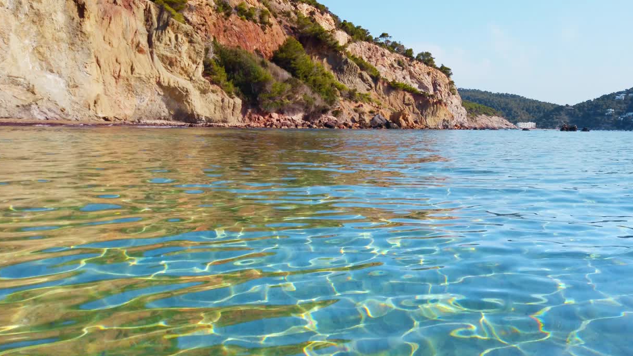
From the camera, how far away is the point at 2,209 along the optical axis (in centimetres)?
461

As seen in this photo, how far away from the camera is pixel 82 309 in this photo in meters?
2.46

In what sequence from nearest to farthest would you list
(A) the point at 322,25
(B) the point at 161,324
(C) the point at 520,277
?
(B) the point at 161,324 < (C) the point at 520,277 < (A) the point at 322,25

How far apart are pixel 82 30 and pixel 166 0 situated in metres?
14.6

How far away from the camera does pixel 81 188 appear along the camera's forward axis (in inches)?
235

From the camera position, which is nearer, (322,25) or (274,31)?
(274,31)

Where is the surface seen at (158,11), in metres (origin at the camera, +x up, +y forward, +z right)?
(11.79, 32.47, -11.18)

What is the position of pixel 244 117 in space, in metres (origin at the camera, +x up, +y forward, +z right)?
(5.63, 42.45, -6.66)

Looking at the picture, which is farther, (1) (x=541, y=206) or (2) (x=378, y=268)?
(1) (x=541, y=206)

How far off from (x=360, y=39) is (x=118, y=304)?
3051 inches

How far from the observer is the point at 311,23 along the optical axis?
5804cm

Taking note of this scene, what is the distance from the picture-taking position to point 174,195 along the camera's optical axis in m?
5.65

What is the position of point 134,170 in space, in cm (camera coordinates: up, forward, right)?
(13, 792, -313)

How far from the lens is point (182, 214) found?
183 inches

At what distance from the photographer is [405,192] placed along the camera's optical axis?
6360 millimetres

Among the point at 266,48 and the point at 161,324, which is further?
the point at 266,48

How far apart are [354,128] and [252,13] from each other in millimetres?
16579

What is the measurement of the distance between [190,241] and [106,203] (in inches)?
73.5

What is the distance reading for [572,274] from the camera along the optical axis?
3094 mm

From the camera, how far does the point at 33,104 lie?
22713mm

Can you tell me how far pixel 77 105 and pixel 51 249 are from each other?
24215 mm

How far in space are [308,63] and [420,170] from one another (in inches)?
1800

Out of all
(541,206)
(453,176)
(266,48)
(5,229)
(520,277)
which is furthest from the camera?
(266,48)
